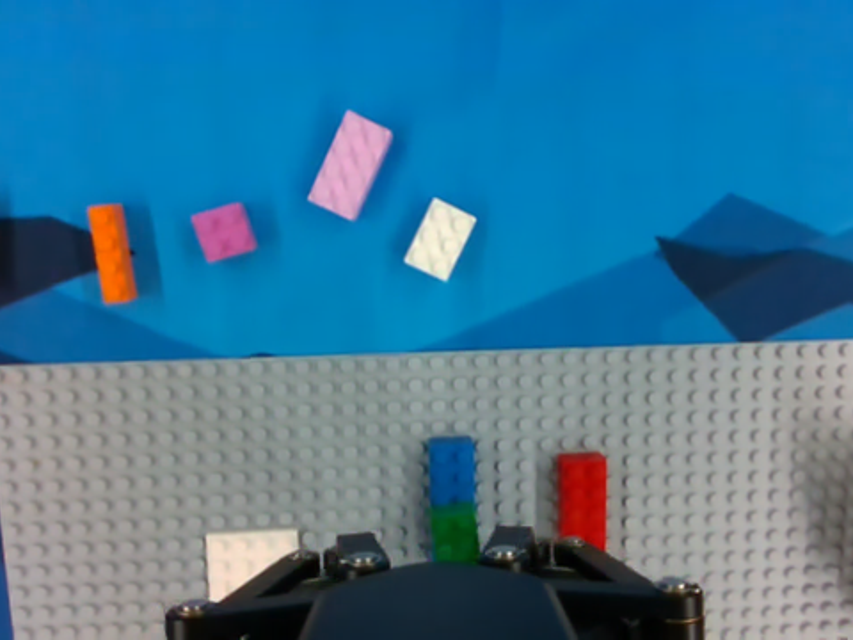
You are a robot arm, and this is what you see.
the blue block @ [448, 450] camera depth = 0.28 m
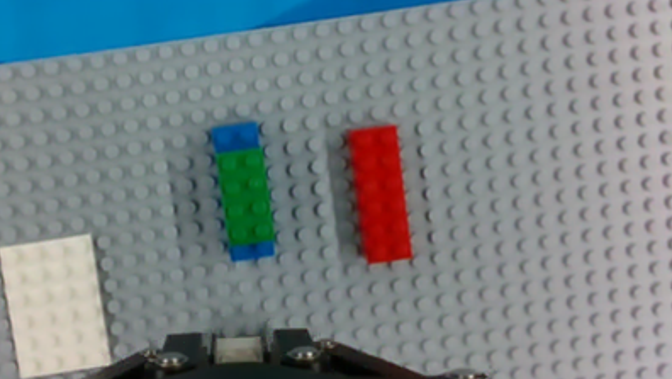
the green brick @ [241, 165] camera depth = 0.26 m
